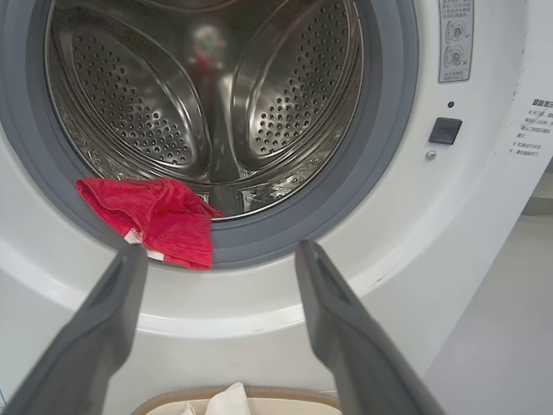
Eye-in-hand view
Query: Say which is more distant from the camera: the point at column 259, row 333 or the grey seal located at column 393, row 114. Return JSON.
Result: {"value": "point at column 259, row 333"}
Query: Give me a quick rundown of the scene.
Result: The gripper is in front of an open white front-loading washing machine with a grey rubber door seal. A red cloth is draped over the lower left of the opening, partly out of the steel drum. Below the machine, the rim of a beige container with some white fabric is just in view.
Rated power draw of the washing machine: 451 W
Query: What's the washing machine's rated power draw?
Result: 451 W
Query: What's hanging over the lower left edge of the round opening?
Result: A red cloth
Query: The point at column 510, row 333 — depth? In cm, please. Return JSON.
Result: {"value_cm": 83.3}
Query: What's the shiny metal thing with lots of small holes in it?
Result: A washing machine drum
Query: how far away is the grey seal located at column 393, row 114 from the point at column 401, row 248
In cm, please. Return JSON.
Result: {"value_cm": 13.3}
